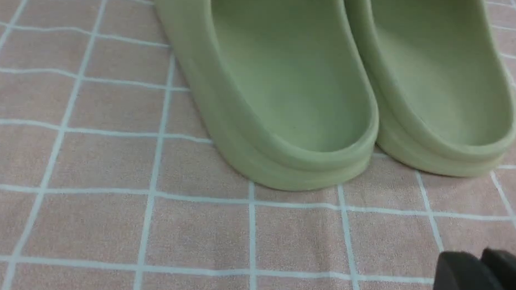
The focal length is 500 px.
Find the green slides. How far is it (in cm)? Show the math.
Location: (313, 99)
Endpoints: (190, 87), (354, 44)
Apparent span = √((354 − 190)² + (87 − 44)²) = 170 px
Real span ≈ 9.7 cm
Depth = focal length × real span ÷ apparent span = 500 × 9.7 ÷ 170 = 28.5 cm
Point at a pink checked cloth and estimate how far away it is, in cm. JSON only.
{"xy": [92, 227], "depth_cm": 22.8}
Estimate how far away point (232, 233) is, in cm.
24.0
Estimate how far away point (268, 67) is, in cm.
30.5
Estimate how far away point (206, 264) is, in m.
0.23
